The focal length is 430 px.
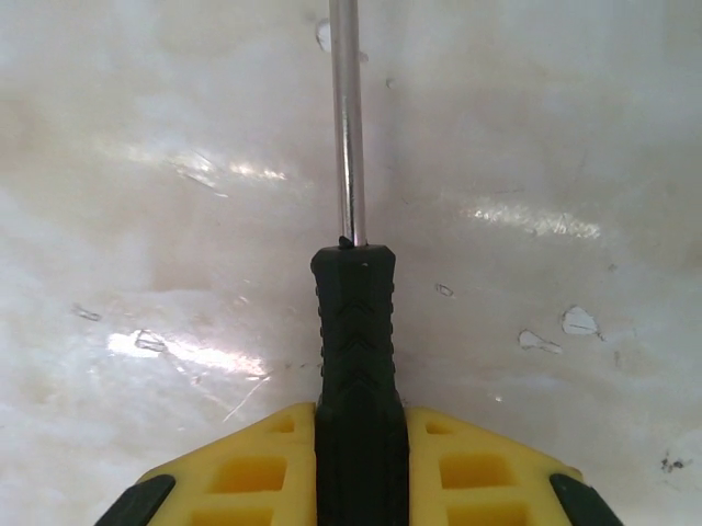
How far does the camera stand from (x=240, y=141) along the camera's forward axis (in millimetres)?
95

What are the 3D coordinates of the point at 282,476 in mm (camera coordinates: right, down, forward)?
(-11, 34, 70)

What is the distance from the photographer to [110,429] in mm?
108

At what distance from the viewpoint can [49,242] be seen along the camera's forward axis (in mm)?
100

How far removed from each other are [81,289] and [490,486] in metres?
0.097

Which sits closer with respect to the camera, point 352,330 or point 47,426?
point 352,330

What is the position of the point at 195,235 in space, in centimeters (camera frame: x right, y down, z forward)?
(-3.6, -0.7, 9.9)

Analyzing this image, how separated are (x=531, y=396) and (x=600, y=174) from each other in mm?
53

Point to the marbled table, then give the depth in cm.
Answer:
(132, 164), 9.7 cm

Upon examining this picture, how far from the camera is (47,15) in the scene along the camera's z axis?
3.62 inches

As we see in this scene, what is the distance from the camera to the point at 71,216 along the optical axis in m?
0.099

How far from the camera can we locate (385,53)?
0.090 m

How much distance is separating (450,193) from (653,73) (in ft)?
0.157

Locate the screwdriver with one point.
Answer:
(353,318)

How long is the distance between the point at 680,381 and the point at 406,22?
10.2 centimetres

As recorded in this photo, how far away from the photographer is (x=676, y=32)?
8.7 centimetres

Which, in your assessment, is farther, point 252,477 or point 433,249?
point 433,249

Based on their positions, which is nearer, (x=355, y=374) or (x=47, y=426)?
(x=355, y=374)

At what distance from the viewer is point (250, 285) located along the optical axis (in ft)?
0.328
